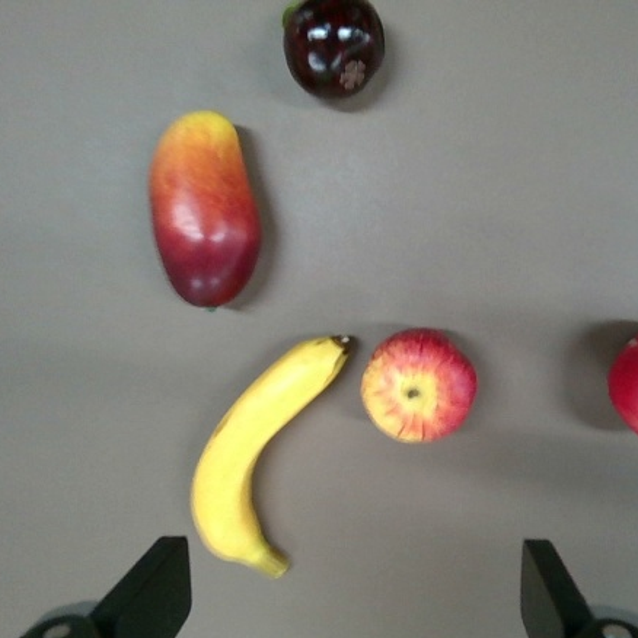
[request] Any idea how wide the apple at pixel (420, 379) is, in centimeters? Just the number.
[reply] 7
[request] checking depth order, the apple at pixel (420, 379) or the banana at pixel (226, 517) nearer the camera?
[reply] apple
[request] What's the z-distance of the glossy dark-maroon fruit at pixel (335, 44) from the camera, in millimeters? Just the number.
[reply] 323
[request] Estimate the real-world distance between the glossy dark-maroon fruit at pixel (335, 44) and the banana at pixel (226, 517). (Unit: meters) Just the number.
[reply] 0.31
